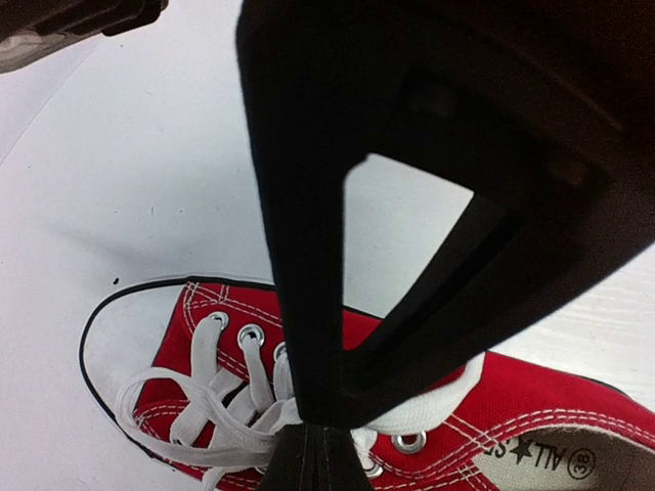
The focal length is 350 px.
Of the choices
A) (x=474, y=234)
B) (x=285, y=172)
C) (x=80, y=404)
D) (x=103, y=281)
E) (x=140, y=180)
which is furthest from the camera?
(x=140, y=180)

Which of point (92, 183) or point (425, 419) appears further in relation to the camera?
point (92, 183)

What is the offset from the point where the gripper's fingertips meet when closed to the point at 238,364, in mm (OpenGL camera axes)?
(-27, 9, -18)

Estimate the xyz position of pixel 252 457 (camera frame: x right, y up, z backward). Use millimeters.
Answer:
(-19, -63, -86)

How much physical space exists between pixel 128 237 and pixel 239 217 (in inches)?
3.19

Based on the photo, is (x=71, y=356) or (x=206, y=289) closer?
(x=206, y=289)

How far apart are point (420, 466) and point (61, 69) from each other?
0.64m

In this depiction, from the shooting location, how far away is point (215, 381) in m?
0.11

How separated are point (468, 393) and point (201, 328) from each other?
91 mm

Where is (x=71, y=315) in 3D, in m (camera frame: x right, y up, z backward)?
(-0.162, -0.050, -0.185)

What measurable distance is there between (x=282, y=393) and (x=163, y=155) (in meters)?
0.20

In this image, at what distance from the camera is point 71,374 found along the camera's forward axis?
0.544 feet

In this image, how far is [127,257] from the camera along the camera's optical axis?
198mm

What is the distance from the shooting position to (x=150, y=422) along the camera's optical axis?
0.344 feet

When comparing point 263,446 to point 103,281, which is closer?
point 263,446

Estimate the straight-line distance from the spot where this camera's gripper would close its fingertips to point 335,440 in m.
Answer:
0.02

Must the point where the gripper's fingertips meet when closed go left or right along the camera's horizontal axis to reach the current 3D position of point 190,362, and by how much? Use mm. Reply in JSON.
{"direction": "left", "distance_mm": 47}

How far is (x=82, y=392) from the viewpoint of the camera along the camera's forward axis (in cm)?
15.9

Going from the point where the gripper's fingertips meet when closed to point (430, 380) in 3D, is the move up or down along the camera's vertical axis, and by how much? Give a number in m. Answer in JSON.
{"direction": "up", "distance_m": 0.025}

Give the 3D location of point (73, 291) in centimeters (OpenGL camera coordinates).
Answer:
(-16.6, -3.5, -19.4)

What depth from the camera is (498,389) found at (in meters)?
0.08

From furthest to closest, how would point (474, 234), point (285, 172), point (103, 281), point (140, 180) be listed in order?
point (140, 180), point (103, 281), point (474, 234), point (285, 172)

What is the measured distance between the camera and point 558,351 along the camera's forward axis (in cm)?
12.9

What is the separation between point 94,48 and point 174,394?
1.791 ft

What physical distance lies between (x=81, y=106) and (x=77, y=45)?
0.763ft

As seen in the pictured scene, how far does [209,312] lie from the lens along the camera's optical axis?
0.13m

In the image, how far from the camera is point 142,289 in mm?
136
